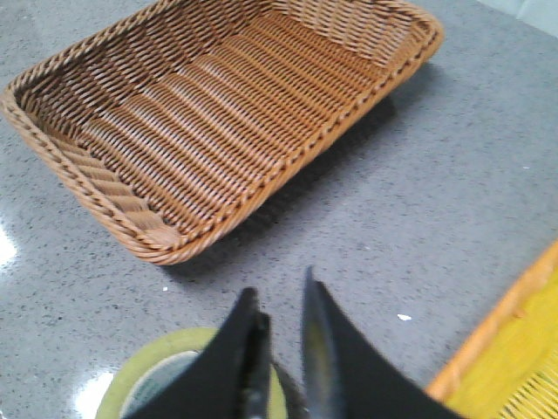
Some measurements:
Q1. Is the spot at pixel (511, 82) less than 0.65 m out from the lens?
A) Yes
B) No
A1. A

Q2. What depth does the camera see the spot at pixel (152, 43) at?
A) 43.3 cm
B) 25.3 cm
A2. A

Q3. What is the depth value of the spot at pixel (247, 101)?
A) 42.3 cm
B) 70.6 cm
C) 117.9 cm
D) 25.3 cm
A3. A

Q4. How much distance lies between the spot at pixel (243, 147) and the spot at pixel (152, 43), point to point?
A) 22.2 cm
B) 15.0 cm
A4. B

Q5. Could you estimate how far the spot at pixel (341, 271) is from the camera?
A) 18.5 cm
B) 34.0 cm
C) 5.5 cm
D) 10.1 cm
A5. B

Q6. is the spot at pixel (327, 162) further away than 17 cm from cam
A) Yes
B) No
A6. A

